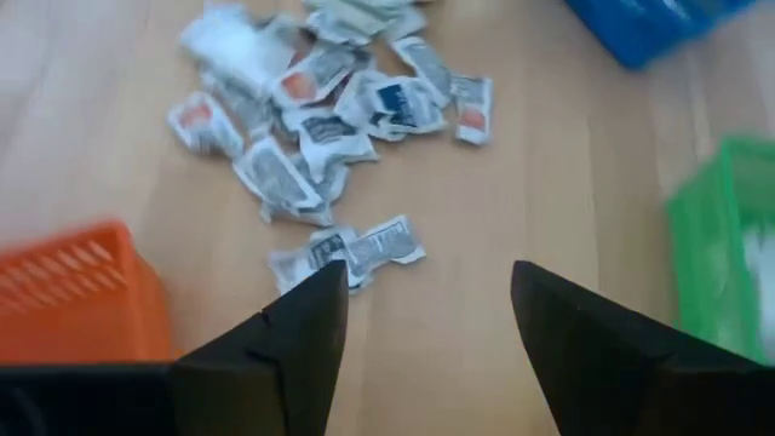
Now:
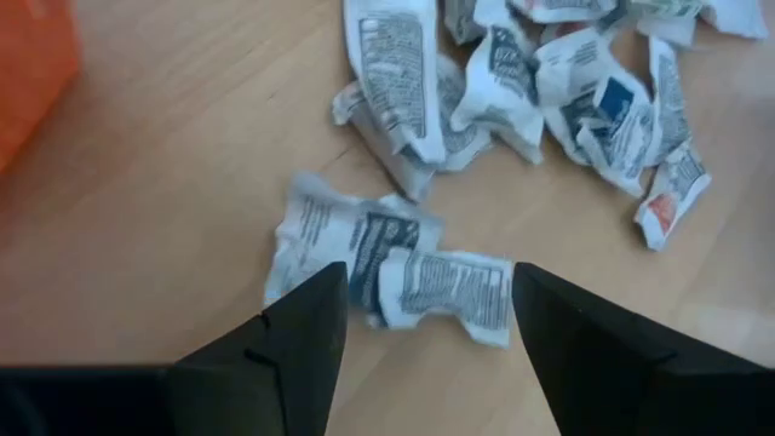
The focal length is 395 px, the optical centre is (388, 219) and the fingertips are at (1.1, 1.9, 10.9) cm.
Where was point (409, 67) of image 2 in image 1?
[279, 173]
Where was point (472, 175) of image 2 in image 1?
[350, 190]
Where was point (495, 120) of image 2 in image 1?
[338, 159]
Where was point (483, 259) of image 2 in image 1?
[387, 223]
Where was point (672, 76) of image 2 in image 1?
[424, 49]
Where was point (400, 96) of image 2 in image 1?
[283, 189]
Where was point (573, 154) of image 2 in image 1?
[394, 137]
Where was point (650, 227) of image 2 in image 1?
[469, 134]
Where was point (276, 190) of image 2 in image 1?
[264, 270]
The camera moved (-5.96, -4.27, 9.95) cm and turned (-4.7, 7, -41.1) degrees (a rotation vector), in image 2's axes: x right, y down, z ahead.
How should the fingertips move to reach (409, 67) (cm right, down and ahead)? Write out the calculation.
In image 1: (279, 173)
Lens distortion: small
Without the rotation = (279, 173) rotated by (4.7, -7, 41.1) degrees = (299, 59)
Shift in x = 299 - 409 = -110 px
Pixels from centre = 299 - 388 = -89 px
Depth = (focal length · move right - pixels from centre · move ahead) / shift = (395 · (-5.96) - (-89) · 9.95) / (-110) = (-2354.2 - (-885.55)) / (-110) = -1468.65 / (-110) = 13.4 cm
Right of the camera = (x - centre x) · depth / focal length = (409 - 388) · 13.4 / 395 = 0.7 cm
Down from the camera = (y - centre y) · depth / focal length = (67 - 219) · 13.4 / 395 = -5.2 cm
Offset = (right, down, depth) - fingertips = (0.7, -5.2, 13.4) - (1.1, 1.9, 10.9) = (-0.4, -7.1, 2.5) cm
Would the fingertips close on that exact spot? no
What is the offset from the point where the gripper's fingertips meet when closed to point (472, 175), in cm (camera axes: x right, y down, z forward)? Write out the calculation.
In image 1: (350, 190)
Lens distortion: small
Without the rotation = (350, 190) rotated by (4.7, -7, 41.1) degrees = (345, 124)
Shift in x = 345 - 472 = -127 px
Pixels from centre = 345 - 388 = -43 px
Depth = (focal length · move right - pixels from centre · move ahead) / shift = (395 · (-5.96) - (-43) · 9.95) / (-127) = (-2354.2 - (-427.85)) / (-127) = -1926.35 / (-127) = 15.2 cm
Right of the camera = (x - centre x) · depth / focal length = (472 - 388) · 15.2 / 395 = 3.2 cm
Down from the camera = (y - centre y) · depth / focal length = (175 - 219) · 15.2 / 395 = -1.7 cm
Offset = (right, down, depth) - fingertips = (3.2, -1.7, 15.2) - (1.1, 1.9, 10.9) = (2.1, -3.6, 4.3) cm
Would the fingertips close on that exact spot? no
